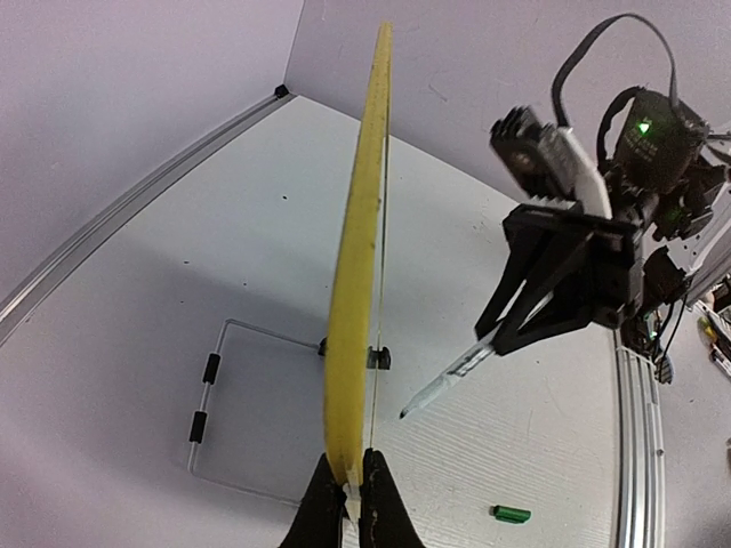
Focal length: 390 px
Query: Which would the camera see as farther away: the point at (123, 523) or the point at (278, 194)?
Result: The point at (278, 194) lies farther out.
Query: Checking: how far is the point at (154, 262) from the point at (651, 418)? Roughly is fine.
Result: ~0.71 m
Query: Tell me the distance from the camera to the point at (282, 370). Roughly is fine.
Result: 0.36 m or so.
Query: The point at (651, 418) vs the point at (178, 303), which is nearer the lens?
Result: I'd say the point at (178, 303).
